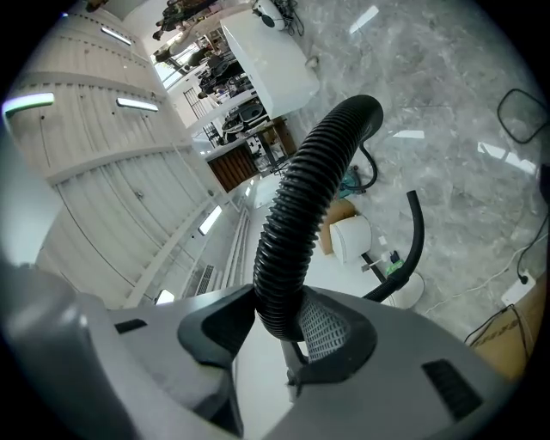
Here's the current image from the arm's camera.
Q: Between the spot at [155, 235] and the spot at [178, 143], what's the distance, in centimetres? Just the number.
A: 269
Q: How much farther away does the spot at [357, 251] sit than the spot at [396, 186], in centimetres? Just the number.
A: 81
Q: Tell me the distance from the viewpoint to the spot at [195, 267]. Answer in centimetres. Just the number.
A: 212
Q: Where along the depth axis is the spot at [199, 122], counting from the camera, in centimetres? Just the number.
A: 291
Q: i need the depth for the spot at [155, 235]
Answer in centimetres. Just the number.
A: 160
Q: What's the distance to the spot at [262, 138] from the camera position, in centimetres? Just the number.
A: 298
